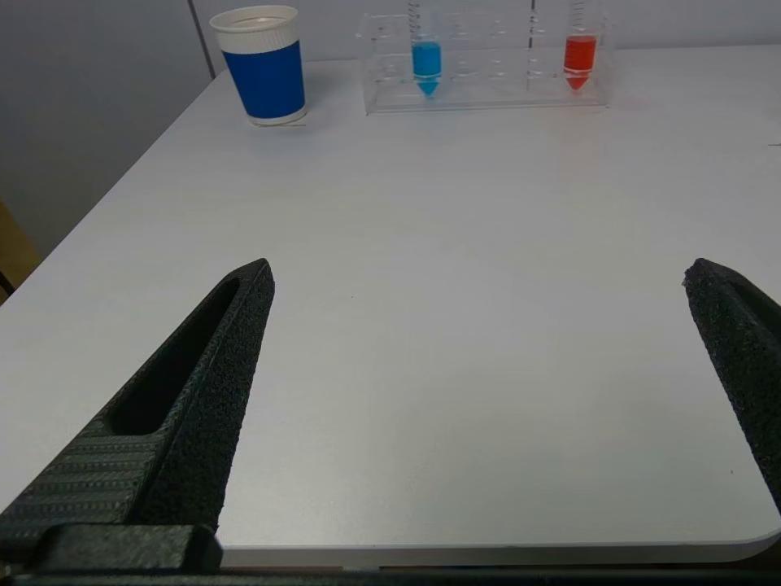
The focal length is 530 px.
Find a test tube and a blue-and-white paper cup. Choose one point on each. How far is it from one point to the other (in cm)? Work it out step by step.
Test tube: pixel (426, 51), depth ≈ 50.4 cm
Blue-and-white paper cup: pixel (256, 29), depth ≈ 45.4 cm
Gap in the image plane ≈ 14.7 cm
Depth gap = 50.4 - 45.4 = 5.0 cm
Straight-line distance = sqrt(gap in the image plane^2 + depth gap^2) = sqrt(14.7^2 + 5.0^2) = 15.5 cm
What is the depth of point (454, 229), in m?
0.37
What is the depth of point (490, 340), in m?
0.29
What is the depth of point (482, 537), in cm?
21.0
